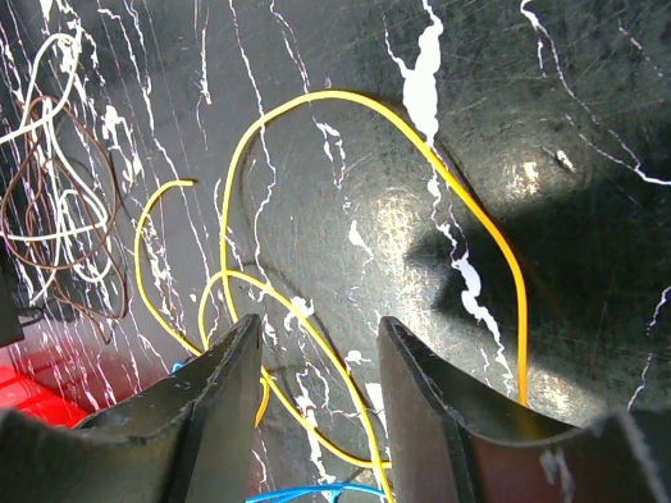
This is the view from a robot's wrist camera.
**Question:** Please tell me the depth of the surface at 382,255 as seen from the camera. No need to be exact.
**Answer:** About 6 inches from the camera.

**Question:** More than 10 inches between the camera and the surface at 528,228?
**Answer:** no

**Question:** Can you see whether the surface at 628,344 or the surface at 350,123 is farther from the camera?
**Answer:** My answer is the surface at 350,123.

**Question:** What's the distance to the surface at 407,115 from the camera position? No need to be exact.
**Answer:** Approximately 5 inches.

